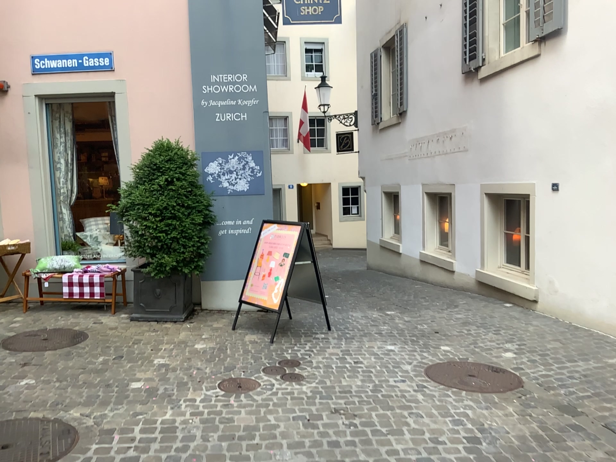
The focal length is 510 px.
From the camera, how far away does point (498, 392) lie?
360 centimetres

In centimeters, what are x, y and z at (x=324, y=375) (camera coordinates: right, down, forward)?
(17, 108, 386)

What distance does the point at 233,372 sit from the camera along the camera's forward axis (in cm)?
387

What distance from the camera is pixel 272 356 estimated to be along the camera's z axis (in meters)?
4.28

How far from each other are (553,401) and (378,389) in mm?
1152

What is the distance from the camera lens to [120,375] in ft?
12.3

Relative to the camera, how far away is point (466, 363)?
4211 mm

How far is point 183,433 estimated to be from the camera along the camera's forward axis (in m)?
2.86

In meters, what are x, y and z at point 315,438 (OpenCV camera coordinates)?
(0.07, 1.14, 2.84)

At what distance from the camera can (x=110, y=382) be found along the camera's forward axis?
360 cm

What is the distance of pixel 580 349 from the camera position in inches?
173

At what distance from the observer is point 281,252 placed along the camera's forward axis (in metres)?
4.86

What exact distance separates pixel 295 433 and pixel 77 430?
1224mm

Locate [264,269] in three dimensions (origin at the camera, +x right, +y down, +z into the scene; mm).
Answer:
(-370, 371, 4984)
